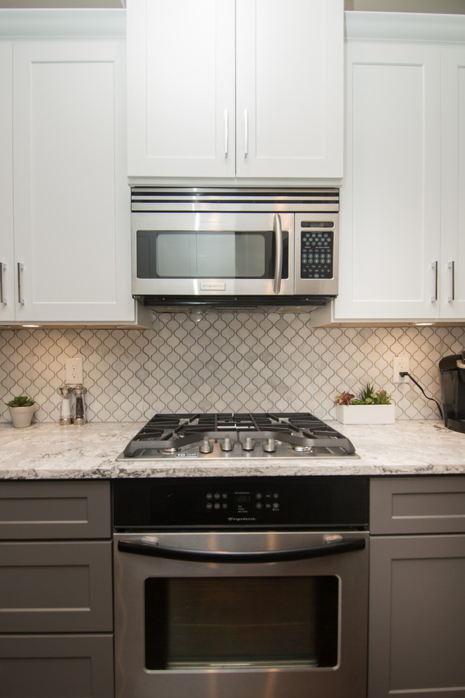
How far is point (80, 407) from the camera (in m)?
1.715
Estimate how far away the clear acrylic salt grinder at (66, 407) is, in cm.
171.1
